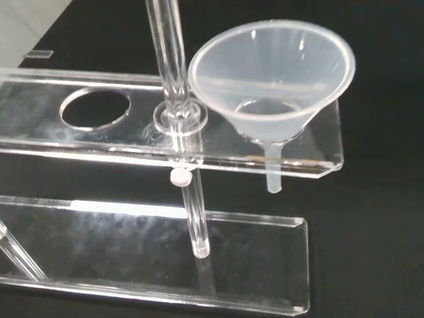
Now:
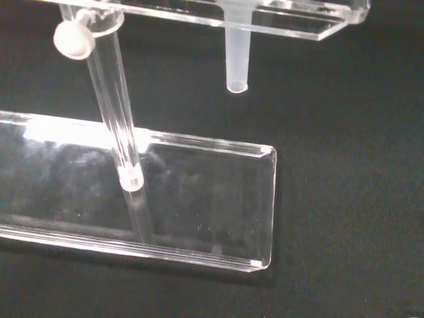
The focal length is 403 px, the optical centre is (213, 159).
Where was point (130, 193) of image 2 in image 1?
[200, 260]
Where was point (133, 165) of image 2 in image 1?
[203, 240]
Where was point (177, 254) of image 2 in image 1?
[239, 304]
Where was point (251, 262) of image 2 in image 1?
[294, 308]
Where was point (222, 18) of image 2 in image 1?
[265, 169]
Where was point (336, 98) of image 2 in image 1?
[350, 175]
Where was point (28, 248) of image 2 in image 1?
[134, 303]
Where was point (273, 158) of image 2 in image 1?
[305, 227]
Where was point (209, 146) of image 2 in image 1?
[255, 220]
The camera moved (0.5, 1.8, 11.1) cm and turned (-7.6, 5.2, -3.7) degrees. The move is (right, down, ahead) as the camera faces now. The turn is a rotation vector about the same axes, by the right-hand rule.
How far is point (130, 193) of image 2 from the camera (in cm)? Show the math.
Match in image 1: (200, 260)
Lens distortion: small
With the camera's turn undone = (200, 260) rotated by (7.6, -5.2, 3.7) degrees = (159, 203)
Shift in x = 159 − 130 = 29 px
Pixels from centre = 159 − 213 = -54 px
Depth = (focal length × move right − pixels from centre × move ahead) ÷ shift = (403 × 0.5 − (-54) × 11.1) ÷ 29 = (201.5 − (-599.4)) ÷ 29 = 800.9 ÷ 29 = 27.6 cm
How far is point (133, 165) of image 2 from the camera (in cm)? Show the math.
Match in image 1: (203, 240)
Lens distortion: small
With the camera's turn undone = (203, 240) rotated by (7.6, -5.2, 3.7) degrees = (163, 184)
Shift in x = 163 − 133 = 30 px
Pixels from centre = 163 − 213 = -50 px
Depth = (focal length × move right − pixels from centre × move ahead) ÷ shift = (403 × 0.5 − (-50) × 11.1) ÷ 30 = (201.5 − (-555)) ÷ 30 = 756.5 ÷ 30 = 25.2 cm
